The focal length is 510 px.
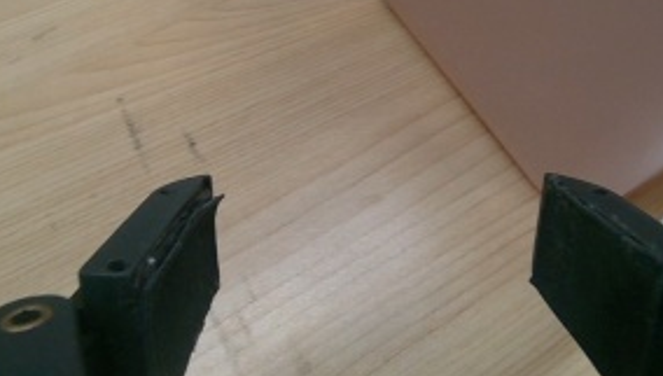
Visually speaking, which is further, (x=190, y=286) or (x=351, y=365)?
(x=351, y=365)

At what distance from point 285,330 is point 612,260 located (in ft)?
0.410

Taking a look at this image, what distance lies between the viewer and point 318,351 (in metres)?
0.179

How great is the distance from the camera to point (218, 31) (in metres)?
0.235

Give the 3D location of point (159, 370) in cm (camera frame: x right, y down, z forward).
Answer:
(-2.5, 2.6, 7.3)

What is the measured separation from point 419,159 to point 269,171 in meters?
0.061

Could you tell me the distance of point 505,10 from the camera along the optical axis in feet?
0.552

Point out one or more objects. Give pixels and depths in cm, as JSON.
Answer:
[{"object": "box wall", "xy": [577, 29], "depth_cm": 14.6}]

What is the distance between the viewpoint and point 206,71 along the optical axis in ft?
0.741

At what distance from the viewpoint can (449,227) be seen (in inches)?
7.75

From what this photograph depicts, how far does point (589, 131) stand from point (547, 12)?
0.134 feet

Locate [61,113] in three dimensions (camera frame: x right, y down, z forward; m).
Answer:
(-0.118, -0.033, 0.217)

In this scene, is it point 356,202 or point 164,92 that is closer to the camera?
point 356,202

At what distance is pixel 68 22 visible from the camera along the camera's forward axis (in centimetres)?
23.7

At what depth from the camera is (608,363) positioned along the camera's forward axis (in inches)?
3.14

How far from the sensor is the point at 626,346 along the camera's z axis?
7.6 cm

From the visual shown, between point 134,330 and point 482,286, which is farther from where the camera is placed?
point 482,286

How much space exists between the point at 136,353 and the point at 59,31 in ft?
0.713
